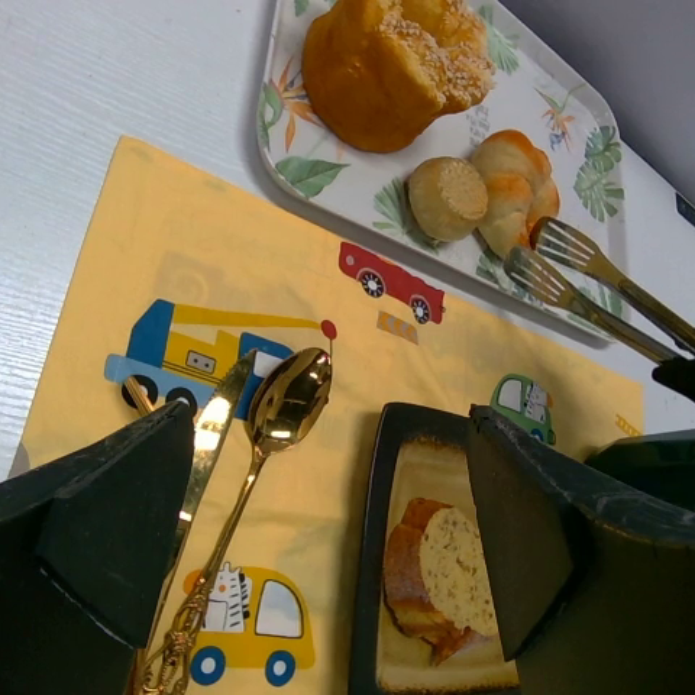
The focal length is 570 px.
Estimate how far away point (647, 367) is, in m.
0.636
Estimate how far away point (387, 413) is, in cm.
36.0
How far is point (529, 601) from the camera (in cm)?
9.8
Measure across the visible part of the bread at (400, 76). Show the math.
True size ≈ 12.9 cm
Edges: (303, 76), (490, 76)
Apparent size = 490 − 303 = 187 px
